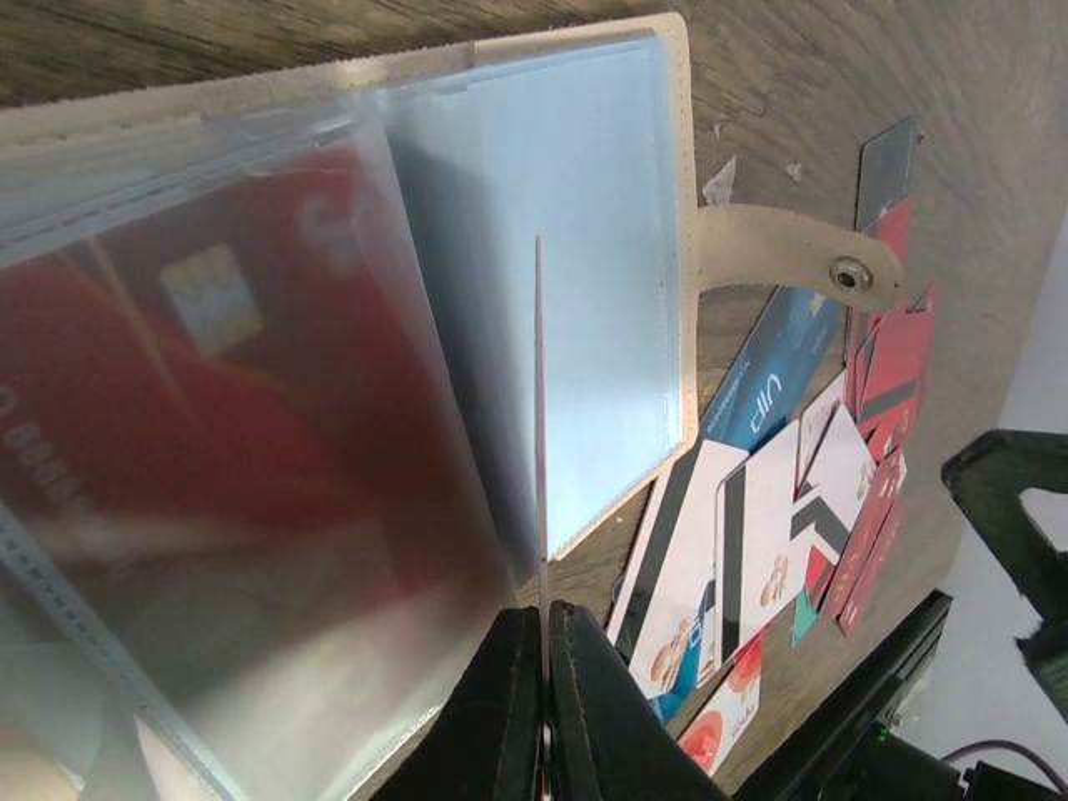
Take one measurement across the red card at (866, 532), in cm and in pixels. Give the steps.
Real span ≈ 10.0 cm
Edge pixels: (831, 617), (900, 452)
Span in the image = √((900 − 831)² + (617 − 452)²) = 179 px
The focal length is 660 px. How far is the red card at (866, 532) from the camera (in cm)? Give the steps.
Distance from the camera = focal length × real span / span in the image = 660 × 10.0 / 179 = 36.9 cm
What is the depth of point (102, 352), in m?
0.066
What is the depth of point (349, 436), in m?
0.091
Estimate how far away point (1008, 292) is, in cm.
49.4
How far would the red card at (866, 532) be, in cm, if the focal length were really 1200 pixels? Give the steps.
Distance from the camera = focal length × real span / span in the image = 1200 × 10.0 / 179 = 67.0 cm
